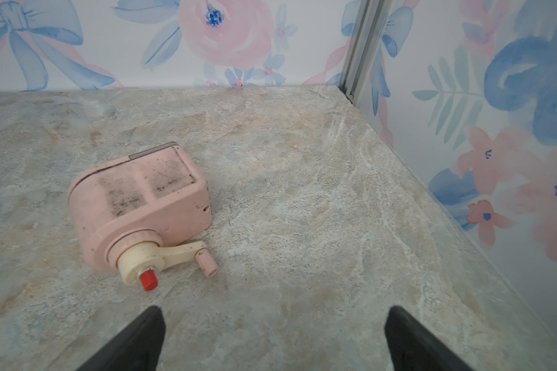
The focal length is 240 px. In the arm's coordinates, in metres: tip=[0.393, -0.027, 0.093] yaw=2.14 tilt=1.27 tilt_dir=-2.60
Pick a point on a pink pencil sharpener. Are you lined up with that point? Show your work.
Pink pencil sharpener: at (139, 205)
Spot straight below the gripper: (266, 370)
Error right in the picture ≈ -0.093 m
Error up in the picture ≈ 0.071 m
Picture right, in the arm's axes = (cos(yaw), sin(yaw)) = (cos(2.14), sin(2.14)) = (-0.539, 0.842)
Picture up, in the arm's axes = (-sin(yaw), cos(yaw)) = (-0.842, -0.539)
Move = error right × picture right + error up × picture up = -0.093 × (-0.539, 0.842) + 0.071 × (-0.842, -0.539) = (-0.010, -0.117) m
Target = tip + move = (0.393, -0.027) + (-0.010, -0.117) = (0.383, -0.144) m
Length of the move = √((-0.010)² + (-0.117)²) = 0.117 m
Lined up (within 0.02 m)? 0.117 ≥ 0.02, so no
